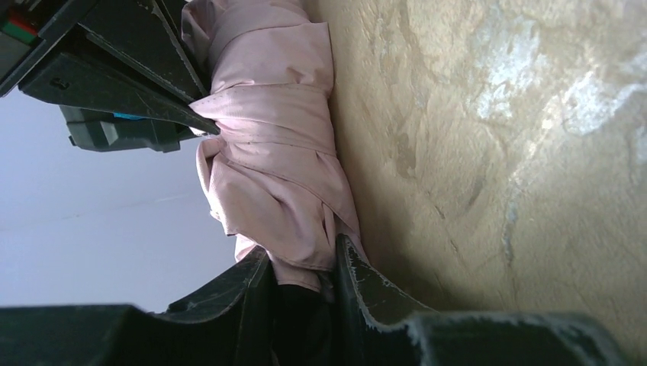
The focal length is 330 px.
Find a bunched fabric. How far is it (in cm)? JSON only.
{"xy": [274, 152], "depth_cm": 14.3}
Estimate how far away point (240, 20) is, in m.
0.14
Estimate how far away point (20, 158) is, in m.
0.68
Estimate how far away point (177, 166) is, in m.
0.85
